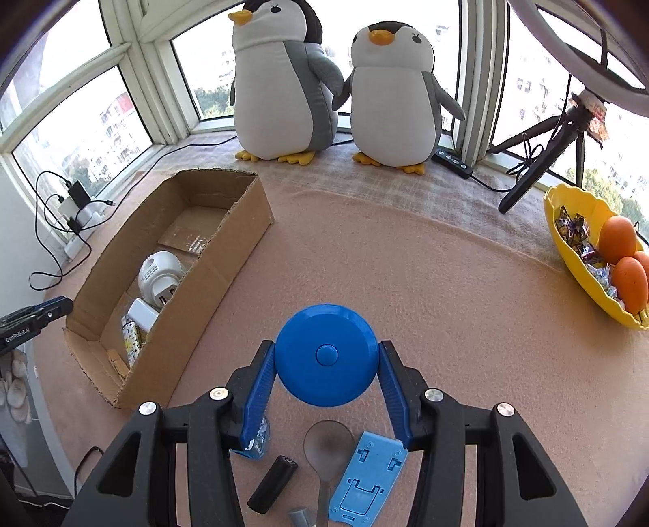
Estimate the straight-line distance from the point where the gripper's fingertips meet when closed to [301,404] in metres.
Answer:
0.075

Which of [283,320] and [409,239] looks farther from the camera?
[409,239]

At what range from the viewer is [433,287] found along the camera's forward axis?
0.699 ft

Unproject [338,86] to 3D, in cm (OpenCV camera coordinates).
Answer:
(1.6, -25.7, 25.6)

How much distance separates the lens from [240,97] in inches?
11.58

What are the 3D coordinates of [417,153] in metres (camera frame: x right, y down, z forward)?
(0.120, -0.167, 0.281)

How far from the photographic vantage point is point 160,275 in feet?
0.633

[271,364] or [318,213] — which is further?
[318,213]

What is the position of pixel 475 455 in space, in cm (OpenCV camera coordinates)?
(11.4, 13.2, 13.1)

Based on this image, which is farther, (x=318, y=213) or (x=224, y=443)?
(x=318, y=213)

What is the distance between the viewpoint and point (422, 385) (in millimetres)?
83

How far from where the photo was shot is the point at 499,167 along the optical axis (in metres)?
0.292

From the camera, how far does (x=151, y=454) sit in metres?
0.044

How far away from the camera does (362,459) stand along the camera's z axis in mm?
141

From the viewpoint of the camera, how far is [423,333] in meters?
0.192

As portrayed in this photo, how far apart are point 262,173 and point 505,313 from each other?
14.36 inches

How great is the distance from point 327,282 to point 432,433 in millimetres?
177

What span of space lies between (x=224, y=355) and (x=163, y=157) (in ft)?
1.939

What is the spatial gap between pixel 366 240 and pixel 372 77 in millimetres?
203

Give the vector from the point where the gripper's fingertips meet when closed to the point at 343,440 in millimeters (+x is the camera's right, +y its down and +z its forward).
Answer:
(12, 77, 24)

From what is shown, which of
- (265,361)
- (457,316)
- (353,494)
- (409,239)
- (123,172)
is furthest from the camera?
(123,172)

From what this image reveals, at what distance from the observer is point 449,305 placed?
202 millimetres

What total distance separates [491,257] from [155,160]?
0.749 meters

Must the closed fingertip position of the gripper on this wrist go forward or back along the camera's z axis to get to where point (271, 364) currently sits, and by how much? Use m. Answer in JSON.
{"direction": "back", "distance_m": 0.023}

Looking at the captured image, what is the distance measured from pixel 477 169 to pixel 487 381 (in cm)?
30.5

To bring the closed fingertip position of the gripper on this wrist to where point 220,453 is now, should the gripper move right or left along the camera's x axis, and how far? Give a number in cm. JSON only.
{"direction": "left", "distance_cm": 2.9}

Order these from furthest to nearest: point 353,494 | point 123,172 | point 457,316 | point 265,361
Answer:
point 123,172 > point 457,316 > point 353,494 > point 265,361
